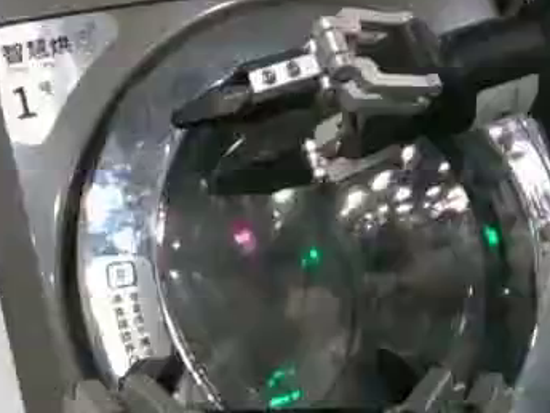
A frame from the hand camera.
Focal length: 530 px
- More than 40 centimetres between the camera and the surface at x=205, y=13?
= Yes
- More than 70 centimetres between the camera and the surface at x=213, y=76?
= No
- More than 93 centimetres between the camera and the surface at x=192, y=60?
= No
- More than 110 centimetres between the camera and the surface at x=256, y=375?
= No
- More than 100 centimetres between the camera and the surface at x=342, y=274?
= No
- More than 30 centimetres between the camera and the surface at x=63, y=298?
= Yes
